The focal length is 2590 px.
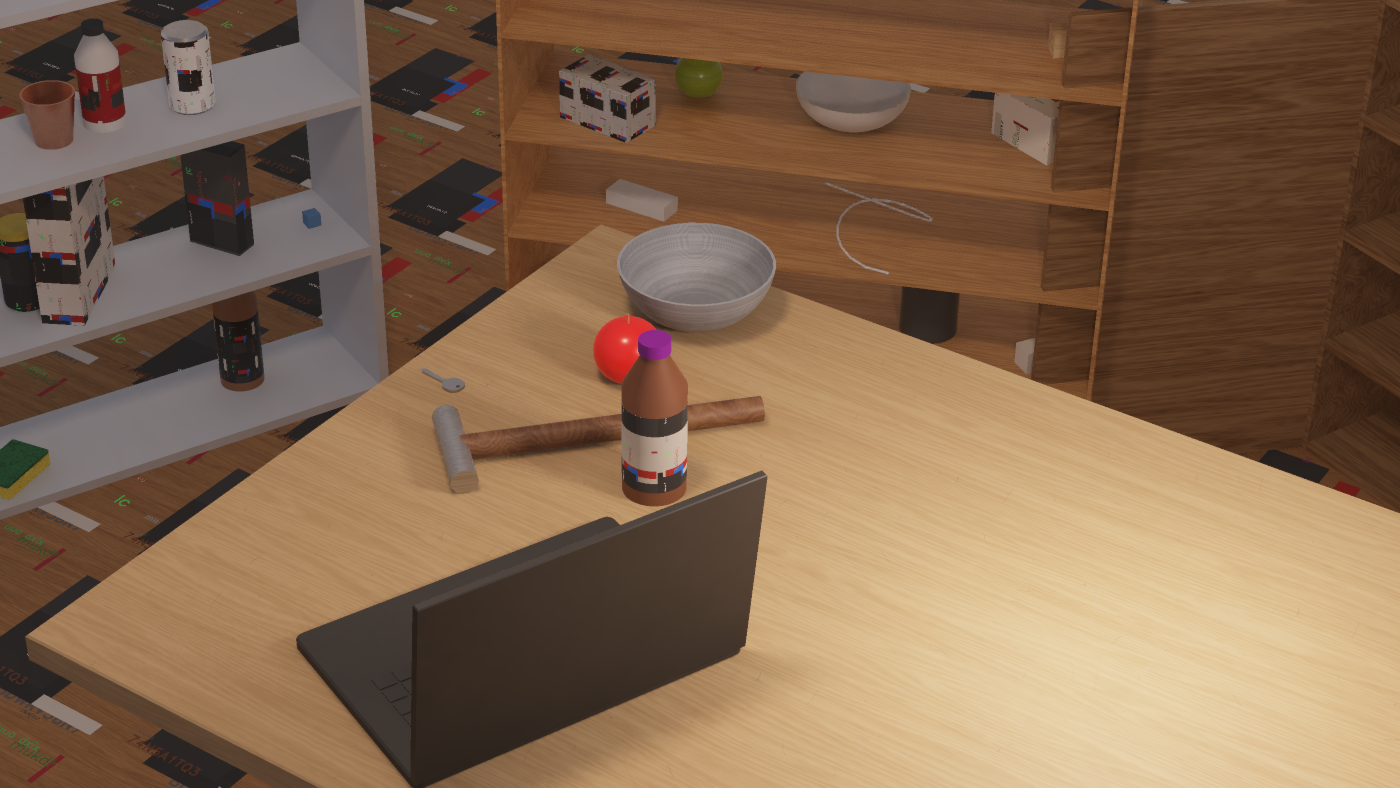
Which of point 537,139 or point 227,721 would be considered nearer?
point 227,721

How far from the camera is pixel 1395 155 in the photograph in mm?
3730

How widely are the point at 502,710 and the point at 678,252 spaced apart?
0.760 metres

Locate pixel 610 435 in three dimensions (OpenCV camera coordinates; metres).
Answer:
(-0.085, 0.040, 2.470)

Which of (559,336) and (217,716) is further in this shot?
(559,336)

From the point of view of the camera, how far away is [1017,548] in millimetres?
2356

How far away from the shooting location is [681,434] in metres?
2.371

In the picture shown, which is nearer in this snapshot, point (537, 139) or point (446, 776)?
point (446, 776)

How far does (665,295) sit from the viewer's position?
269.3 centimetres

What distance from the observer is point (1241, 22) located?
3527 millimetres

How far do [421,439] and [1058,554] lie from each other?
2.020 ft

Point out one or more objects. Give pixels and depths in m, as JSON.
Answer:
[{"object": "bowl", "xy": [696, 275], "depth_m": 2.712}, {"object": "laptop", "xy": [546, 633], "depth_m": 2.055}]

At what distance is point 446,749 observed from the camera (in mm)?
2071

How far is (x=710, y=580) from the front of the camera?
213.8cm

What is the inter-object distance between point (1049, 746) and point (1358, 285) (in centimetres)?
188.9

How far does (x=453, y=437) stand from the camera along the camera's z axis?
2443 millimetres

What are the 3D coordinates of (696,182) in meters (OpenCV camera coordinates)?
(-0.005, -0.323, 3.962)

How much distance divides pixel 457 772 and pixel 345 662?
0.162 meters
